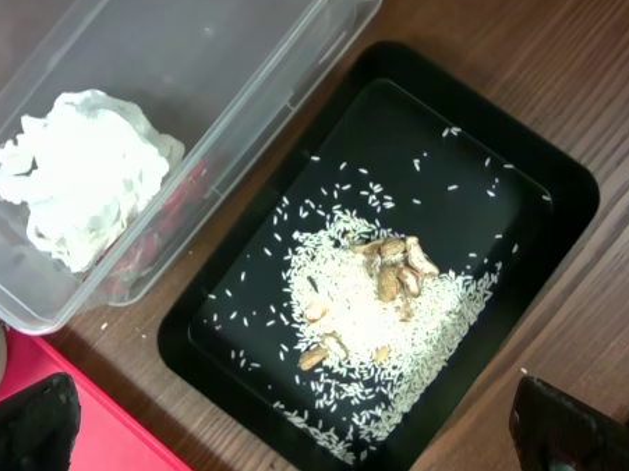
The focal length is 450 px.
How far forward of the tool tip is the black tray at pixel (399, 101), along the tool axis?
=> ~27.6 centimeters
how far should the hand go to the side and up or down to be in front of the black tray
=> 7.7 centimeters to the right / 2.0 centimeters up
